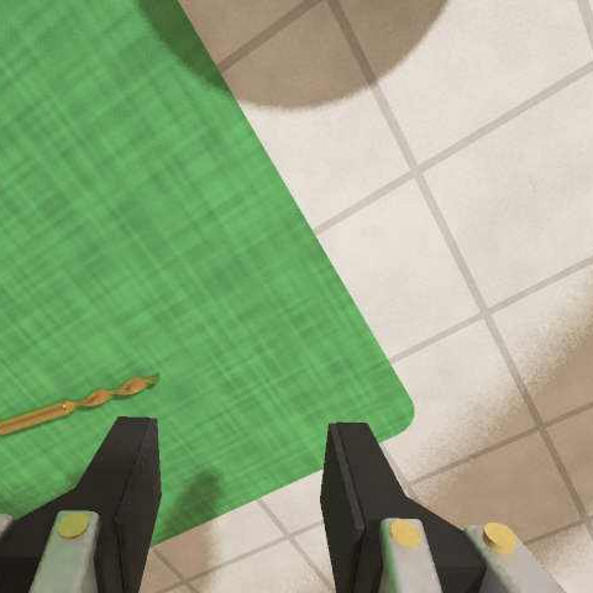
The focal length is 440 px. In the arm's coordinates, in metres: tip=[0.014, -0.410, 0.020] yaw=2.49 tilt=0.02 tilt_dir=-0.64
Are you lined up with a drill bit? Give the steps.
Drill bit: pixel (72, 405)
Where the gripper would land: (249, 341)
Error right in the image ≈ -0.066 m
Error up in the image ≈ -0.028 m
Image right, in the arm's axes = (cos(yaw), sin(yaw)) = (cos(2.49), sin(2.49)) = (-0.795, 0.606)
Image up, in the arm's axes = (-sin(yaw), cos(yaw)) = (-0.606, -0.795)
Move = error right × image right + error up × image up = -0.066 × (-0.795, 0.606) + (-0.028) × (-0.606, -0.795) = (0.069, -0.018) m
Target = tip + move = (0.014, -0.410) + (0.069, -0.018) = (0.083, -0.428) m
Length of the move = √(0.069² + (-0.018)²) = 0.071 m
Lined up (within 0.02 m)? 0.071 ≥ 0.02, so no
